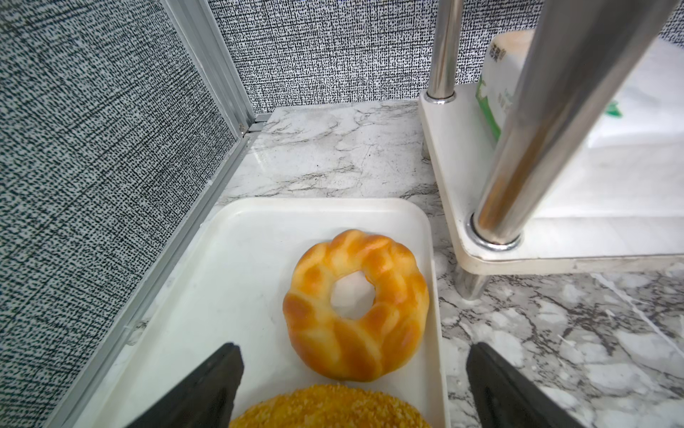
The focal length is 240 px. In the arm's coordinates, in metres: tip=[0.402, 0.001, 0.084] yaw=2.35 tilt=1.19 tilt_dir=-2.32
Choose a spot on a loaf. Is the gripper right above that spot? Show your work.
Loaf: pixel (329, 406)
Spot straight below the gripper: (360, 380)
Error right in the picture ~ -0.014 m
Error up in the picture ~ -0.013 m
Picture right, in the arm's axes = (cos(yaw), sin(yaw)) = (cos(2.35), sin(2.35)) = (-0.703, 0.711)
Picture up, in the arm's axes = (-sin(yaw), cos(yaw)) = (-0.711, -0.703)
Move = error right * picture right + error up * picture up = -0.014 * (-0.703, 0.711) + (-0.013) * (-0.711, -0.703) = (0.019, -0.001) m
New position = tip + move = (0.402, 0.001) + (0.019, -0.001) = (0.421, 0.000) m
Distance to move = sqrt(0.019**2 + (-0.001)**2) = 0.019 m
Lined up (within 0.02 m)? 0.019 < 0.02, so yes
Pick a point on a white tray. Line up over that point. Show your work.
White tray: pixel (241, 259)
Spot straight below the gripper: (360, 380)
Error right in the picture ~ -0.112 m
Error up in the picture ~ 0.096 m
Picture right, in the arm's axes = (cos(yaw), sin(yaw)) = (cos(2.35), sin(2.35)) = (-0.703, 0.711)
Picture up, in the arm's axes = (-sin(yaw), cos(yaw)) = (-0.711, -0.703)
Move = error right * picture right + error up * picture up = -0.112 * (-0.703, 0.711) + 0.096 * (-0.711, -0.703) = (0.010, -0.147) m
New position = tip + move = (0.402, 0.001) + (0.010, -0.147) = (0.412, -0.146) m
Distance to move = sqrt(0.010**2 + (-0.147)**2) = 0.147 m
Lined up before the move (within 0.02 m)? 0.147 >= 0.02, so no
